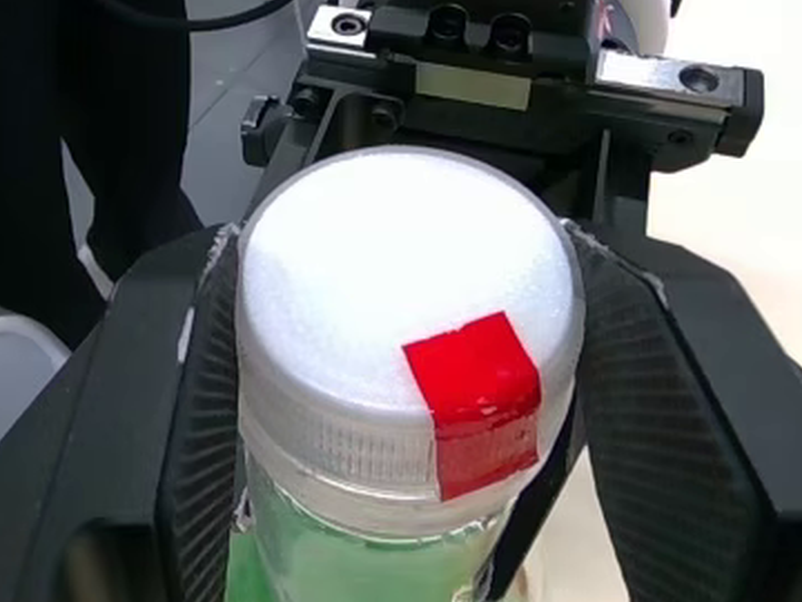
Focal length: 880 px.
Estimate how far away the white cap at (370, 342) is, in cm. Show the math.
Physical span ≈ 3.4 cm
Opposite edges: (239, 342), (580, 342)
Apparent span = 580 − 239 = 341 px
Distance from the camera = focal length × physical span ÷ apparent span = 880 × 3.4 ÷ 341 = 8.8 cm
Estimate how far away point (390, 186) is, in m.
0.099
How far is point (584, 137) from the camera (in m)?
0.141
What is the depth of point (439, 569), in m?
0.104
